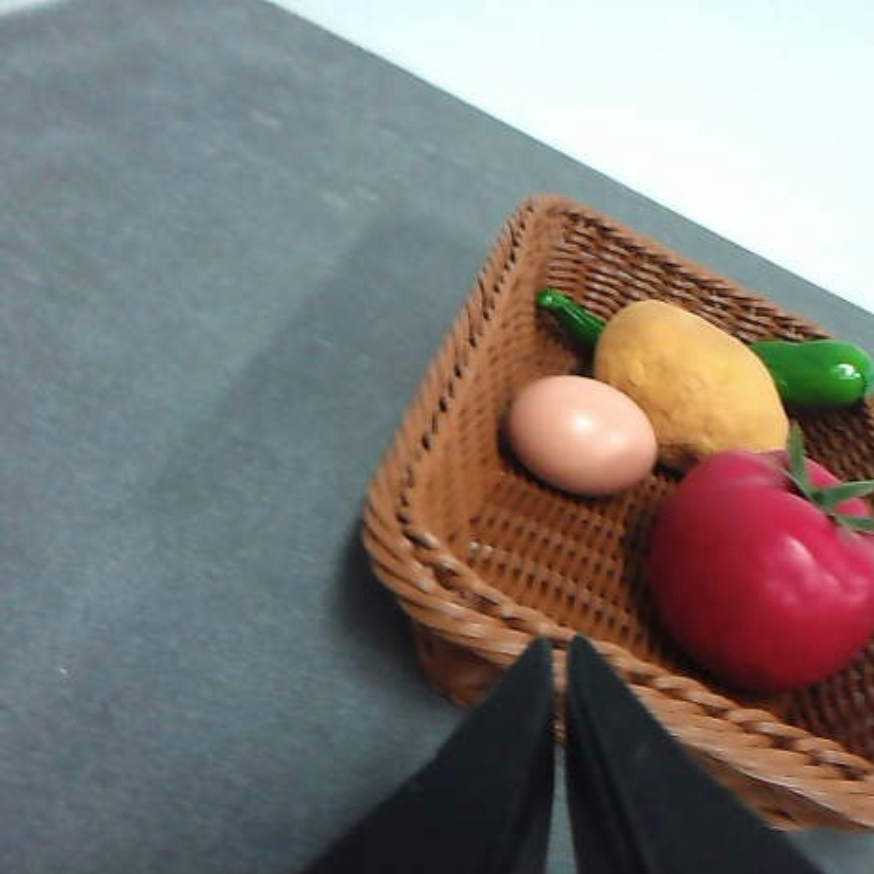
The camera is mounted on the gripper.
### Which way should the gripper drift, left or right, to steer clear of the green pepper near (818, 374)?
a) right
b) left
b

### In the camera image, does the red tomato near (770, 596) fail to be on the gripper's left?
a) no
b) yes
b

### Scanning the gripper left-to-right across the camera view, does it line up with the green pepper near (818, 374) before or after crossing where it is now?
a) after
b) before
a

